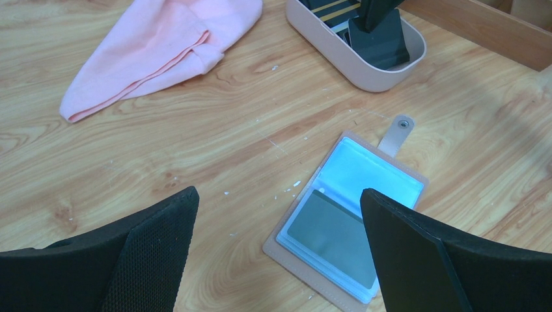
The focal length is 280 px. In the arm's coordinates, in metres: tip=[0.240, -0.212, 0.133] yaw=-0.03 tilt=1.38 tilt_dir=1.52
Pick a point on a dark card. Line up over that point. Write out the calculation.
Dark card: pixel (332, 231)
Where the gripper would land: (264, 242)
Gap right in the image ~ 0.061 m
Gap up in the image ~ 0.011 m
Image right, in the arm's axes = (cos(yaw), sin(yaw)) = (cos(-0.03), sin(-0.03)) = (1.000, -0.030)
Image up, in the arm's axes = (-sin(yaw), cos(yaw)) = (0.030, 1.000)
Move = gap right * image right + gap up * image up = 0.061 * (1.000, -0.030) + 0.011 * (0.030, 1.000) = (0.061, 0.009) m
Goal = tip + move = (0.240, -0.212) + (0.061, 0.009) = (0.301, -0.203) m
Distance to move = sqrt(0.061**2 + 0.009**2) = 0.062 m
Lined up already (within 0.02 m)? 0.062 >= 0.02, so no
